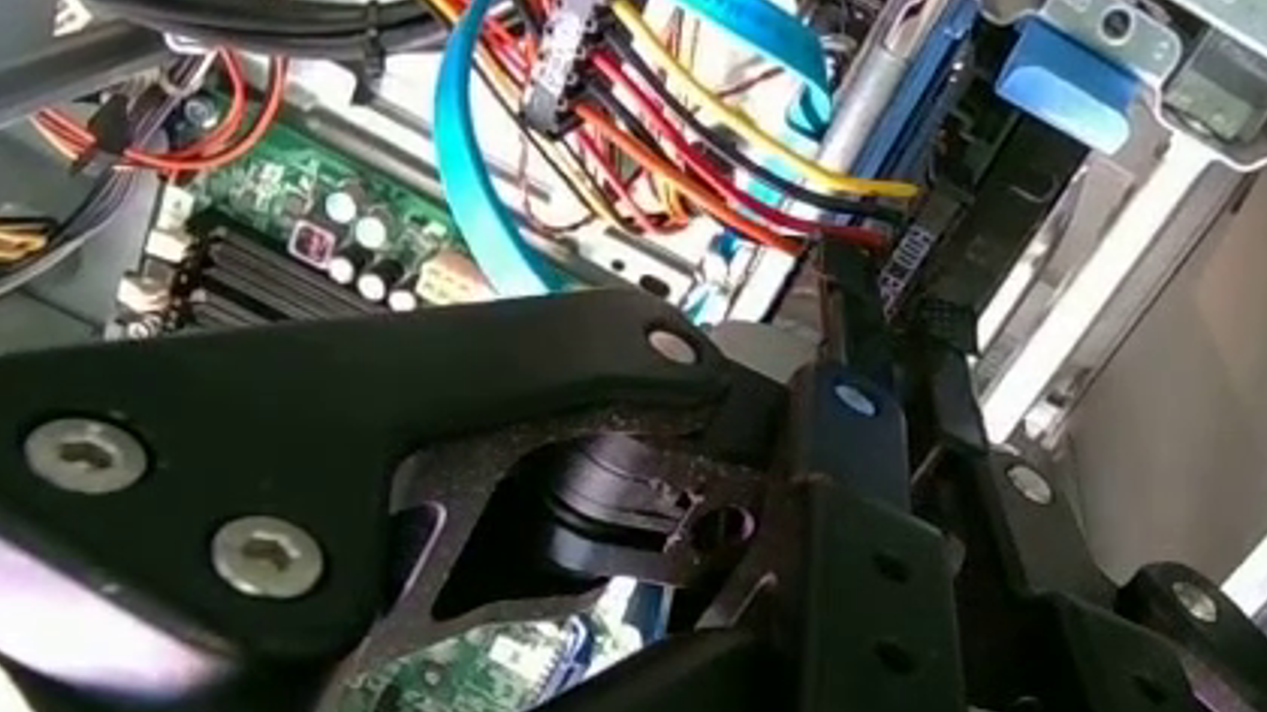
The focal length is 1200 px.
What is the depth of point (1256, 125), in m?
0.156
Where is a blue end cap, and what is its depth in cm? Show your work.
Pixel: (1054, 79)
Edges: (1012, 53), (1130, 119)
Span in the image = √((1130 - 1012)² + (119 - 53)²) = 135 px
Real span ≈ 1.6 cm
Depth = focal length × real span / span in the image = 1200 × 1.6 / 135 = 14.2 cm
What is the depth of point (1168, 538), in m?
0.243
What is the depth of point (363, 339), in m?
0.091
